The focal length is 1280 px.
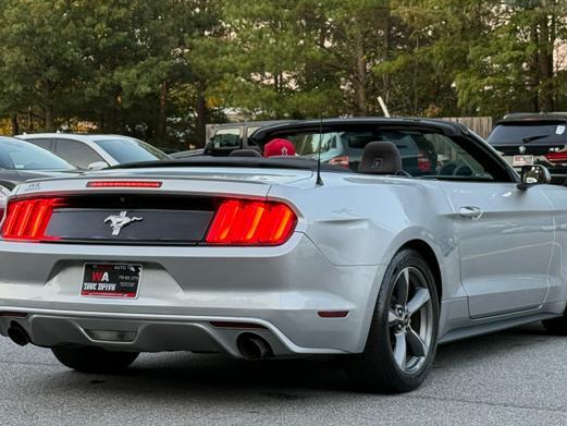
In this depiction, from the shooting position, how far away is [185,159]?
684cm

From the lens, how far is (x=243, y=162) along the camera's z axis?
21.6 feet

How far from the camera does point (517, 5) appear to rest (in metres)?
33.8

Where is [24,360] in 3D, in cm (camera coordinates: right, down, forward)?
(-155, 88, 767)

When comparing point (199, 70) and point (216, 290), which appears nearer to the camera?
point (216, 290)

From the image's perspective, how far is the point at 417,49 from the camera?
4289cm

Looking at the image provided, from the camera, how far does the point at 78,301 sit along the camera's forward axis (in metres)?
6.06

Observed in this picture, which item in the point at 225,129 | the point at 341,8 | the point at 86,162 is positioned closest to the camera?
the point at 86,162

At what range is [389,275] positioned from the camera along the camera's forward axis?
20.6 feet

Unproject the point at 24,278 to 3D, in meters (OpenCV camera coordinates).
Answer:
(-1.27, 0.32, 6.31)

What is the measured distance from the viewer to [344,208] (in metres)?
6.09

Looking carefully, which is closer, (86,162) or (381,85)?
(86,162)

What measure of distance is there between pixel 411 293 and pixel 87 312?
5.58 ft

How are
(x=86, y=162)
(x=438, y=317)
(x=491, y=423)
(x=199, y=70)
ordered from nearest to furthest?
(x=491, y=423) → (x=438, y=317) → (x=86, y=162) → (x=199, y=70)

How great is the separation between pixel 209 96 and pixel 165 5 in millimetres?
5109

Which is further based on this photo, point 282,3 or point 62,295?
point 282,3

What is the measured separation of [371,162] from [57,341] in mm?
1898

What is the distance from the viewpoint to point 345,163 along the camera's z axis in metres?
7.54

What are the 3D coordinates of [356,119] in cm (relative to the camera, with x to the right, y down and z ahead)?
(44, -56, 766)

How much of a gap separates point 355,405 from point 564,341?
2593mm

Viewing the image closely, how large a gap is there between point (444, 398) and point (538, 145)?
45.5ft

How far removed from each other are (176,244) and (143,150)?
43.9 ft

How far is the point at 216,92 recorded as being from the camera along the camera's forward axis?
2115 inches
